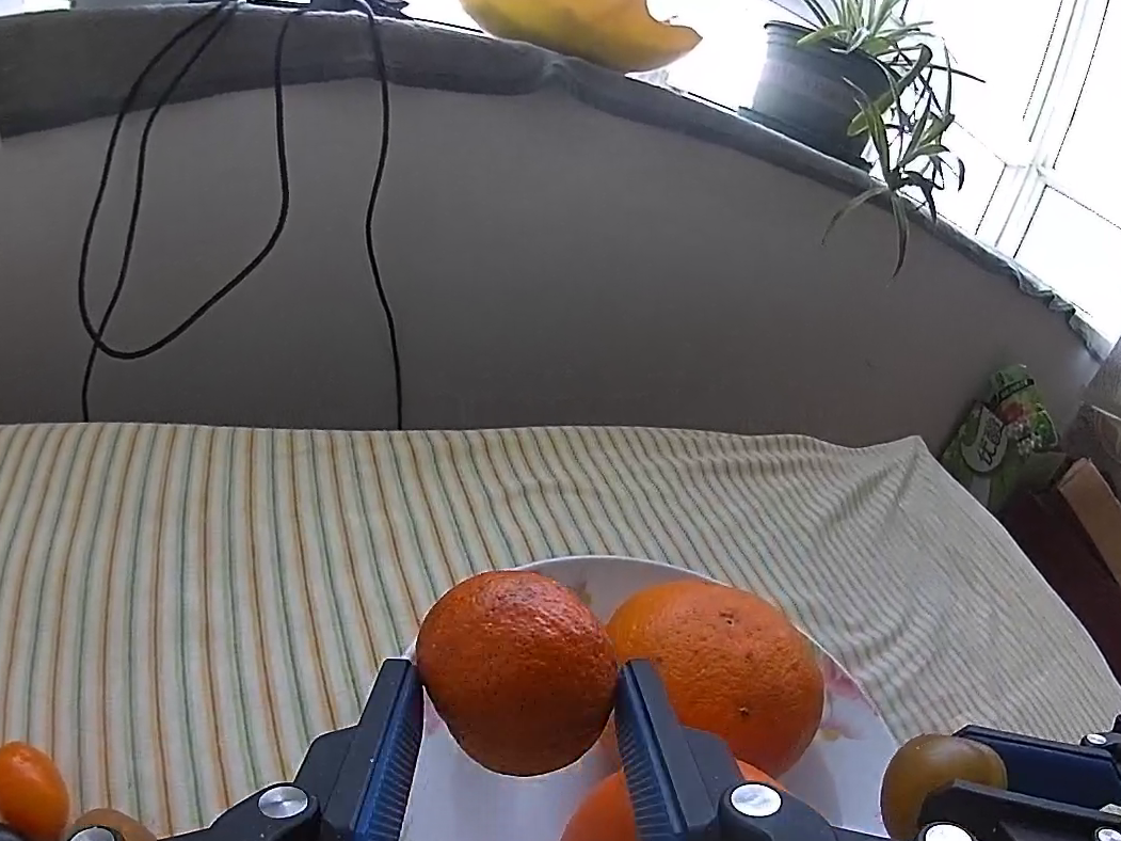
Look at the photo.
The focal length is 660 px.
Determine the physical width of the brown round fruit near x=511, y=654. ~0.032 meters
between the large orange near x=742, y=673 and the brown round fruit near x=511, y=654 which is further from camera The large orange
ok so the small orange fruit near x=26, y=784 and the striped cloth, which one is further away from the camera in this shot The striped cloth
